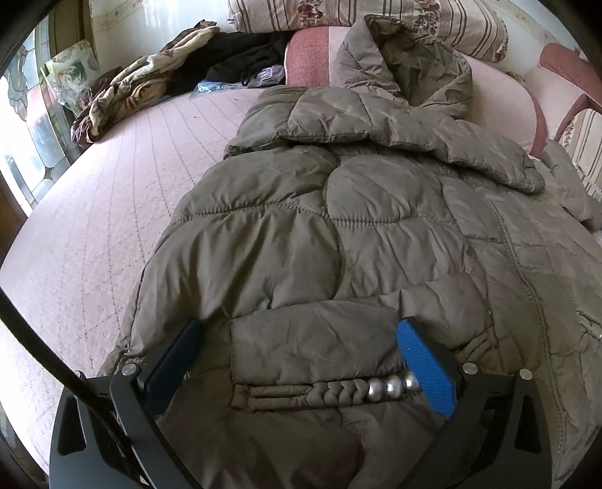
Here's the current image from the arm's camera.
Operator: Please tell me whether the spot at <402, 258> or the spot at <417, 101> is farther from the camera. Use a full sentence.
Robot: Of the two, the spot at <402, 258> and the spot at <417, 101>, the farther is the spot at <417, 101>.
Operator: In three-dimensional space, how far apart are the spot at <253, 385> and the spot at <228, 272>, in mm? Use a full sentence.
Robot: The direct distance between the spot at <253, 385> and the spot at <228, 272> works out to 54 millimeters.
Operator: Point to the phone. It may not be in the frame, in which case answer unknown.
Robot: unknown
